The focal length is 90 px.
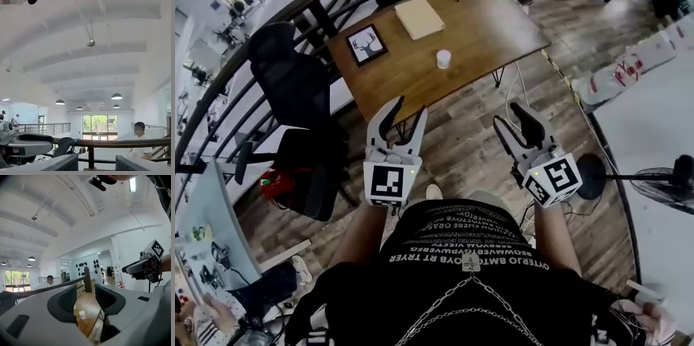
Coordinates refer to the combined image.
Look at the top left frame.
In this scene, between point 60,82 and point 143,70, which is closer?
point 143,70

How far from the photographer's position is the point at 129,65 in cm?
419.0

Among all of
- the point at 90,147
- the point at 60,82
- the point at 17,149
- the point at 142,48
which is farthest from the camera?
the point at 60,82

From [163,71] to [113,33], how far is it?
70.67 inches

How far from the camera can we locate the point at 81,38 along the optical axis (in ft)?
10.030

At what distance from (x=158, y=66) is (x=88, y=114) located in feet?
16.490

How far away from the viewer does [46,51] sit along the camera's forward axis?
3.639 metres

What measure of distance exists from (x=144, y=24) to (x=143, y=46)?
3.213 ft

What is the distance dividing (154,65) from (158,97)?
3.983 feet

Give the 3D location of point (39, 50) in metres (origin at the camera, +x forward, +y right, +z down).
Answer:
(3.497, -1.704, -1.376)

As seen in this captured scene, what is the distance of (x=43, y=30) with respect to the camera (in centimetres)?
262.7

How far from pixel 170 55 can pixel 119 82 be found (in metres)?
3.945

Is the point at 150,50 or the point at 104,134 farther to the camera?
the point at 104,134

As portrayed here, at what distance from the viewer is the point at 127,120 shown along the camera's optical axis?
5686 millimetres

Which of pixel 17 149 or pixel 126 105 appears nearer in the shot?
pixel 17 149

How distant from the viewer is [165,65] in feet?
6.155

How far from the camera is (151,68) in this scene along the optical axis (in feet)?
9.067

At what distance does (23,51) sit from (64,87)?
3.154m

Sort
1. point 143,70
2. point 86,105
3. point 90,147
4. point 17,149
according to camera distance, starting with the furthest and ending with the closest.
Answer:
1. point 86,105
2. point 143,70
3. point 90,147
4. point 17,149

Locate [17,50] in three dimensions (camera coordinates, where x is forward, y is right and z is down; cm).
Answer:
(299.6, -232.9, -130.7)

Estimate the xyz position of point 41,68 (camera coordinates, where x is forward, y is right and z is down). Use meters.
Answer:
(4.547, -2.130, -0.885)

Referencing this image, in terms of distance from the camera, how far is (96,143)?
0.837 meters
